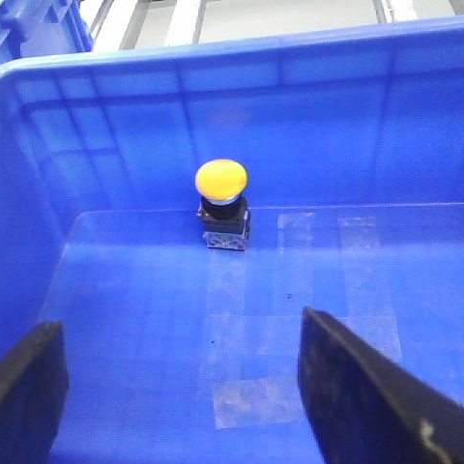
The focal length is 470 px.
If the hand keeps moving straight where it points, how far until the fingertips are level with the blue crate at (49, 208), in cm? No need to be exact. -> 30 cm
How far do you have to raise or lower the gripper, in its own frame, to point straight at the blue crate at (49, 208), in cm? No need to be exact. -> Down: 7 cm
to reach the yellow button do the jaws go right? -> Yes
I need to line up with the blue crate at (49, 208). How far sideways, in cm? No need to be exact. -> Left: 11 cm
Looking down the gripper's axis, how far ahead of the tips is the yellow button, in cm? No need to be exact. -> 24 cm
